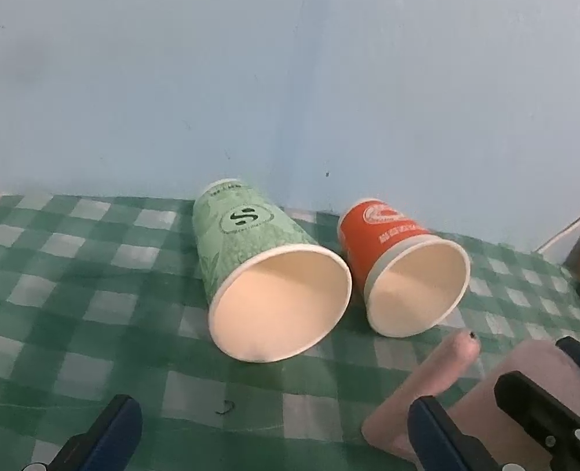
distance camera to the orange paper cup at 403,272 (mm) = 295
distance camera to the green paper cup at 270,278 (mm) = 248
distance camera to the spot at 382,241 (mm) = 261
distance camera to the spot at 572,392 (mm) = 122
